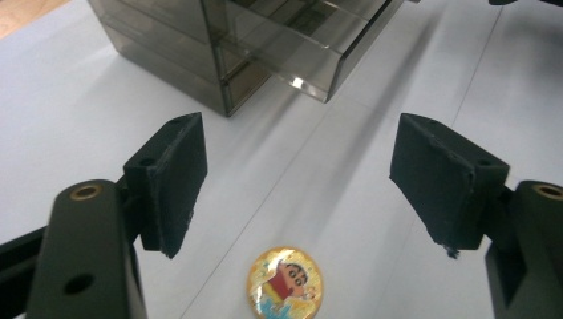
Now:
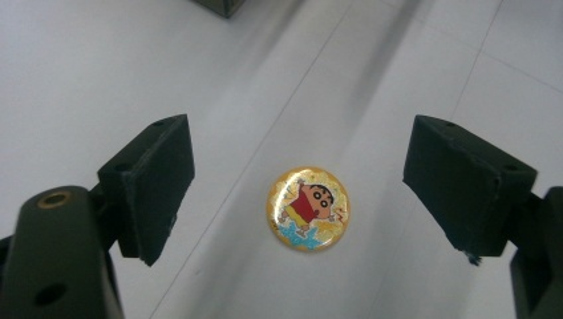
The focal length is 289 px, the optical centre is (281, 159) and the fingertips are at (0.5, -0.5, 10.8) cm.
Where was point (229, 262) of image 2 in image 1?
out of view
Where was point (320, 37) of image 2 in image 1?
[304, 132]
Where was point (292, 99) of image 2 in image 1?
[277, 185]
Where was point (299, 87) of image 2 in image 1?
[284, 174]
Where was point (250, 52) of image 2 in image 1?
[244, 145]
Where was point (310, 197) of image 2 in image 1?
[286, 275]
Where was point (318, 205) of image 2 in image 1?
[292, 283]
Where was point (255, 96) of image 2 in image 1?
[246, 182]
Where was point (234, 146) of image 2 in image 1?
[223, 226]
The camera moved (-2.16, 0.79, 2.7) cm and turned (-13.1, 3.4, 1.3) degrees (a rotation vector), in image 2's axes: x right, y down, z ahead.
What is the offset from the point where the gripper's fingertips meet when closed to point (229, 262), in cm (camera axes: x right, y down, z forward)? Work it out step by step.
In image 1: out of view, so can't triangulate
Depth ≈ 14.6 cm
Right of the camera = (x - centre x) * depth / focal length = (229 - 281) * 14.6 / 289 = -2.6 cm
Down from the camera = (y - centre y) * depth / focal length = (262 - 159) * 14.6 / 289 = 5.2 cm
From the fingertips = (right, down, depth) - fingertips = (-2.6, 5.2, 14.6) - (0.5, -0.5, 10.8) = (-3.1, 5.7, 3.8) cm
Between the fingers? no
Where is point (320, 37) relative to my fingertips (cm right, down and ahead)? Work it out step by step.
In image 1: (304, 132)
Lens distortion: small
Without the rotation = (304, 132) rotated by (13.1, -3.4, -1.3) degrees = (286, 62)
Parallax in x = 286 - 320 = -34 px
Pixels from centre = 286 - 281 = 5 px
Depth = (focal length * move right - pixels from centre * move ahead) / parallax = (289 * (-2.16) - 5 * 2.7) / (-34) = (-624.24 - 13.5) / (-34) = -637.74 / (-34) = 18.8 cm
Right of the camera = (x - centre x) * depth / focal length = (320 - 281) * 18.8 / 289 = 2.5 cm
Down from the camera = (y - centre y) * depth / focal length = (37 - 159) * 18.8 / 289 = -7.9 cm
From the fingertips = (right, down, depth) - fingertips = (2.5, -7.9, 18.8) - (0.5, -0.5, 10.8) = (2.0, -7.4, 8.0) cm
Between the fingers? no
